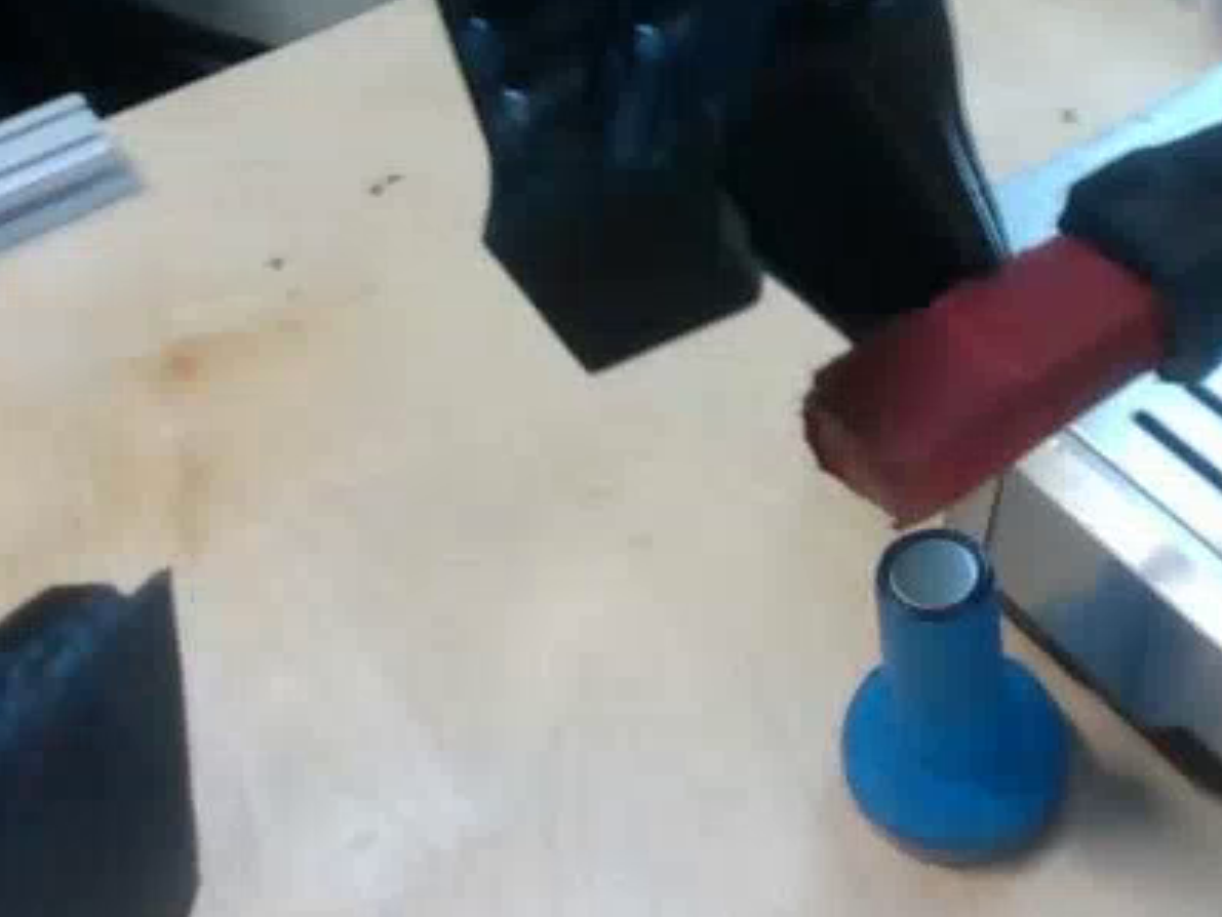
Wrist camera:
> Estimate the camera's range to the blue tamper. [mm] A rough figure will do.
I'd estimate 398 mm.
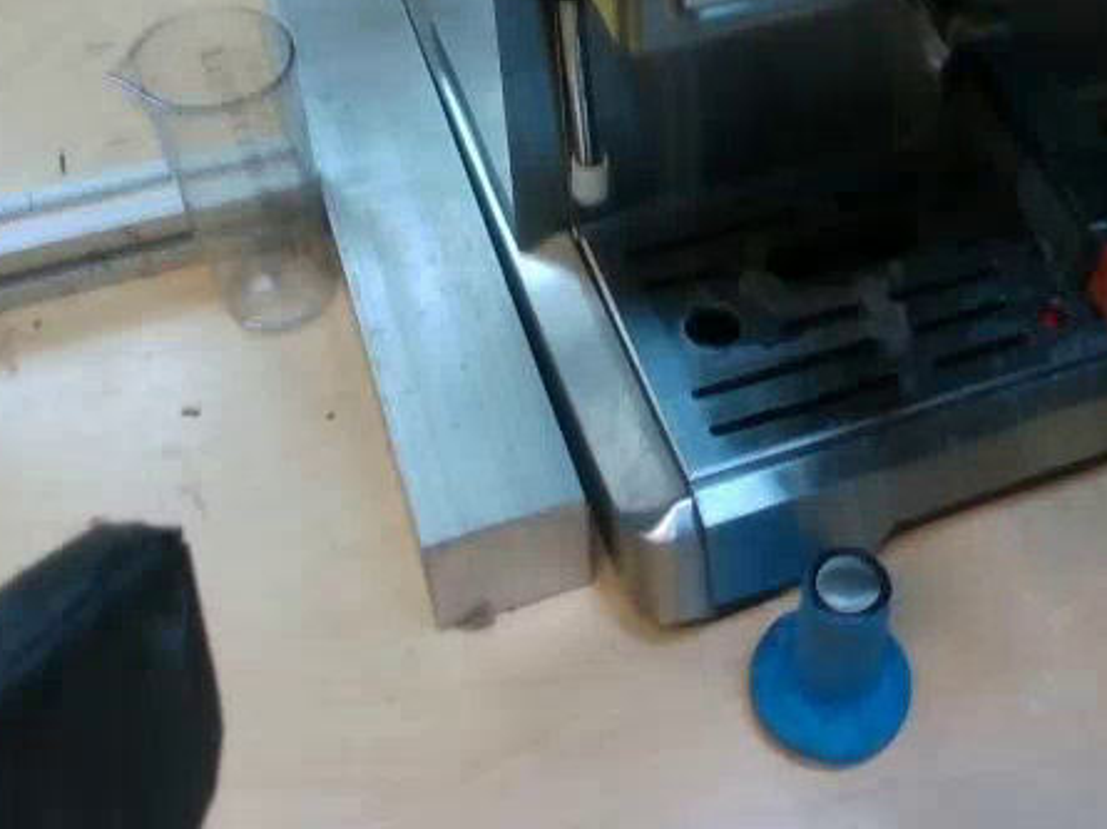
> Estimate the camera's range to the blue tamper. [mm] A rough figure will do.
I'd estimate 435 mm.
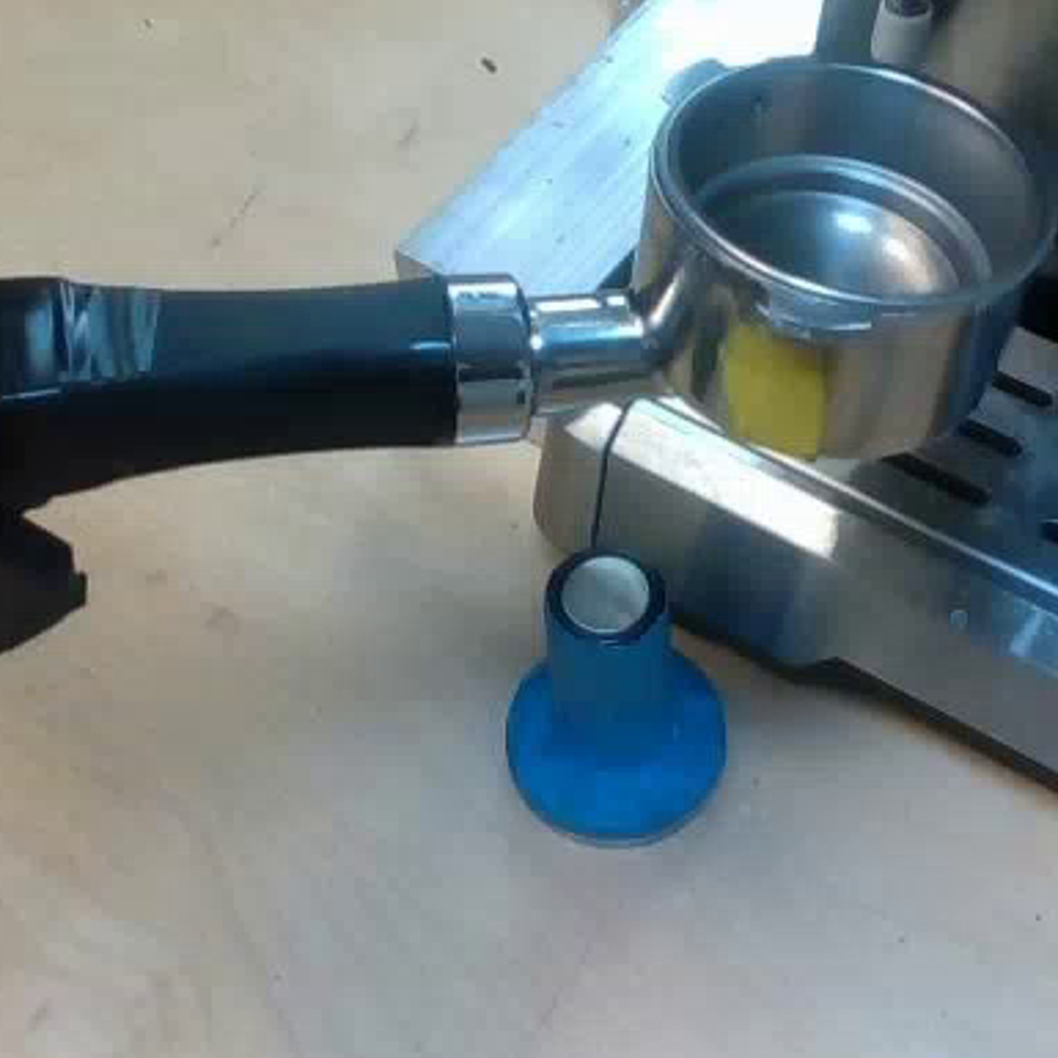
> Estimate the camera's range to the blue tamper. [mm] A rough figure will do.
I'd estimate 353 mm.
